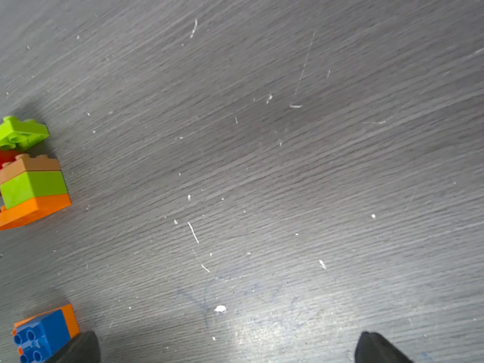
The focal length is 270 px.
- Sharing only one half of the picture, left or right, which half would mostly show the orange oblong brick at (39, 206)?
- left
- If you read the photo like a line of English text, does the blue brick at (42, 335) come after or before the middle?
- before
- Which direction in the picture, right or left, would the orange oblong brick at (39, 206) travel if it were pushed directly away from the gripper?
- left
